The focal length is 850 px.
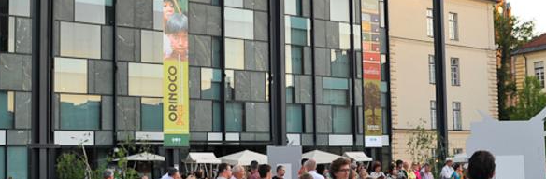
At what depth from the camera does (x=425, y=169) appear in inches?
970

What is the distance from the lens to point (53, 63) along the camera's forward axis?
3796cm

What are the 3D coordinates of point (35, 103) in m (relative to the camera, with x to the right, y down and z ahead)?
(-10.25, 0.59, 37.39)

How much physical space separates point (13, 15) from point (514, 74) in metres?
43.0

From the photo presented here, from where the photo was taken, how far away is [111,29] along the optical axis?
39588mm

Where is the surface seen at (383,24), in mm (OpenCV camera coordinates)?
(6394, -3747, 48811)

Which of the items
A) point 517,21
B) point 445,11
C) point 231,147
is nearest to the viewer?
point 231,147

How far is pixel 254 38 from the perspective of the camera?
43740 millimetres

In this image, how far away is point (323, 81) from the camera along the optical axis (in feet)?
150

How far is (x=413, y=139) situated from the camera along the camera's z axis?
48.7 m

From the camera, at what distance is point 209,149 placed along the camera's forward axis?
42106 millimetres

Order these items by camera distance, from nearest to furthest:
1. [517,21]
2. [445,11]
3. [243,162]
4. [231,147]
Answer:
[243,162] < [231,147] < [445,11] < [517,21]

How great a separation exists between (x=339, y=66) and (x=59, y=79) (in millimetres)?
15591

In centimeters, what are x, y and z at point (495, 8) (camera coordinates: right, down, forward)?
(1796, -655, 6798)

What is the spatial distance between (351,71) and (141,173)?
13.7 metres

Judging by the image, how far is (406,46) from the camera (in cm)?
5032

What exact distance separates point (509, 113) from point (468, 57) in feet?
35.0

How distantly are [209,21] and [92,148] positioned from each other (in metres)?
8.58

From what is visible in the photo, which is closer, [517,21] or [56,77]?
[56,77]

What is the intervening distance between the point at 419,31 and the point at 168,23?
18.2 m

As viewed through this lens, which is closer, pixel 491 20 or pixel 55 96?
pixel 55 96

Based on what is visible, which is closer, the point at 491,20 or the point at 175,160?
the point at 175,160

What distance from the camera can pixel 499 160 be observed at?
11.1m
